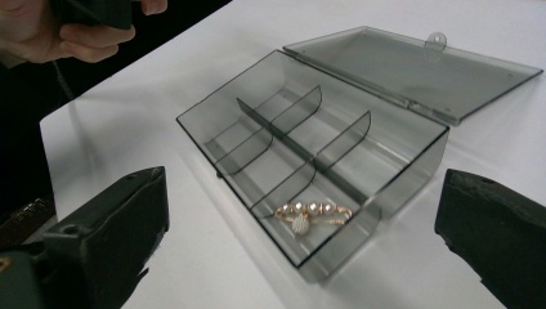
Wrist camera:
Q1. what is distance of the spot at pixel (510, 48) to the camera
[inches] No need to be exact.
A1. 10

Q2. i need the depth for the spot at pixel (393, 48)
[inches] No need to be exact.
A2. 12

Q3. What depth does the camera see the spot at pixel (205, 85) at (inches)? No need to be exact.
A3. 15

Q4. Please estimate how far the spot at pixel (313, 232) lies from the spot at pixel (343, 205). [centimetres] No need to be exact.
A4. 3

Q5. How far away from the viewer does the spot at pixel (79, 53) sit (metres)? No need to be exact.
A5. 0.22

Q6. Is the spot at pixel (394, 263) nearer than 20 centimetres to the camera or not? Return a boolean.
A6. true

